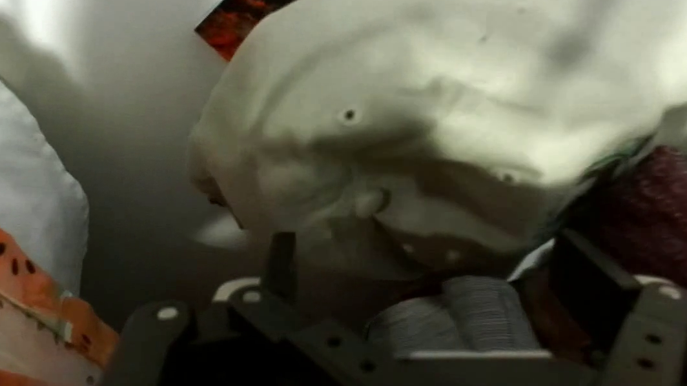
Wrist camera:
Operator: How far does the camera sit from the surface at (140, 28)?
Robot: 21.5 cm.
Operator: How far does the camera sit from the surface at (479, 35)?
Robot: 16.1 cm.
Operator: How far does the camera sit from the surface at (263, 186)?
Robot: 17.4 cm.
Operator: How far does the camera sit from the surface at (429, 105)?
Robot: 15.2 cm.
